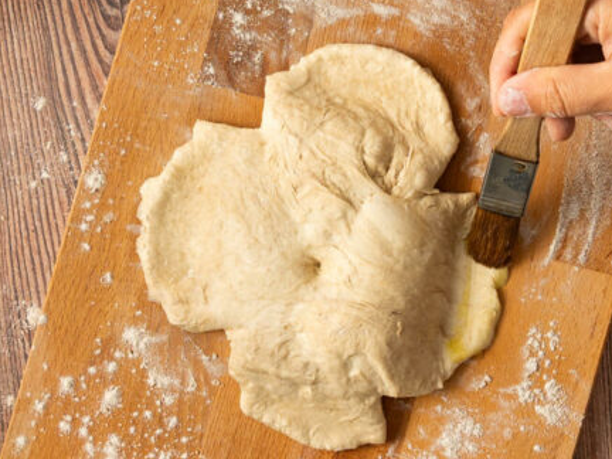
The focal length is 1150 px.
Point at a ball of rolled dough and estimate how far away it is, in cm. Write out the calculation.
Location: (325, 245)
Endpoints: (310, 54), (339, 448)
Size in the image = sqrt((339 - 310)^2 + (448 - 54)^2) = 395 px
Real size: about 17.6 cm
Distance from the camera = focal length * real size / size in the image = 1150 * 17.6 / 395 = 51.2 cm
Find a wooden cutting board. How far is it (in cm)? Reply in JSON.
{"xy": [169, 397], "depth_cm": 52.3}
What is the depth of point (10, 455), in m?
0.518
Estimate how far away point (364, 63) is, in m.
0.522
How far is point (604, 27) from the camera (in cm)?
47.4
